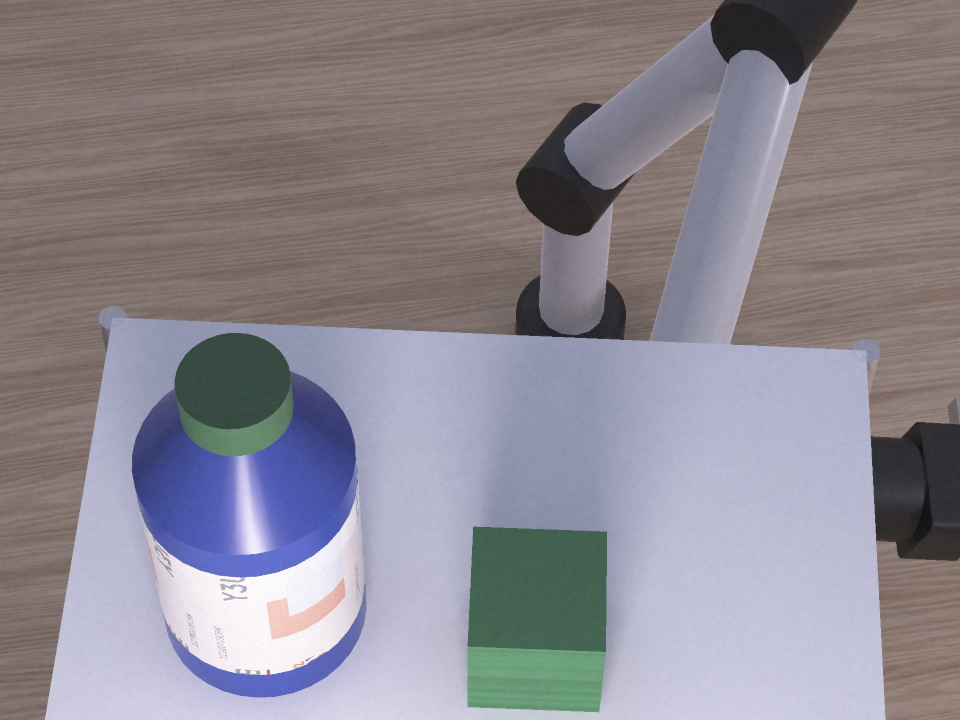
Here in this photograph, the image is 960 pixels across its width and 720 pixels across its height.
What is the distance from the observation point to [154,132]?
159.5 cm

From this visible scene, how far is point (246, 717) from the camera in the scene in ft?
2.25

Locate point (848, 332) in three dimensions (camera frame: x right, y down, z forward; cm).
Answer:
(23.7, -1.8, 150.5)

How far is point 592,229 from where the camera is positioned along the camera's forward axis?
1.37 metres

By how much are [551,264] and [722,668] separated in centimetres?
72.9

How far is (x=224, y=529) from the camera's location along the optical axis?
2.025ft

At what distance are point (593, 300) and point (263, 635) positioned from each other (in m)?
0.80

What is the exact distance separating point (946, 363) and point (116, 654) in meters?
0.90

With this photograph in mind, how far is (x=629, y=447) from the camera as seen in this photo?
0.74m

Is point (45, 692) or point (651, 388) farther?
point (45, 692)

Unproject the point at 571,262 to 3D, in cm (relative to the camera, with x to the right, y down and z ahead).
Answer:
(5.5, -5.8, 139.8)

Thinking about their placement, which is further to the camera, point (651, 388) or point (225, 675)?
point (651, 388)

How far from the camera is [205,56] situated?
1.63 meters

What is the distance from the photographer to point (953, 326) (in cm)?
150.9

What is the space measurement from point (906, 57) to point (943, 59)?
0.03 meters

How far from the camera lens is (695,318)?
46.77 inches

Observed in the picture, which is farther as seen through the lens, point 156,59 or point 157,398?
point 156,59

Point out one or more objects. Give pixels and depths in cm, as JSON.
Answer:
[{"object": "cube", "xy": [537, 619], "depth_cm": 66.2}]
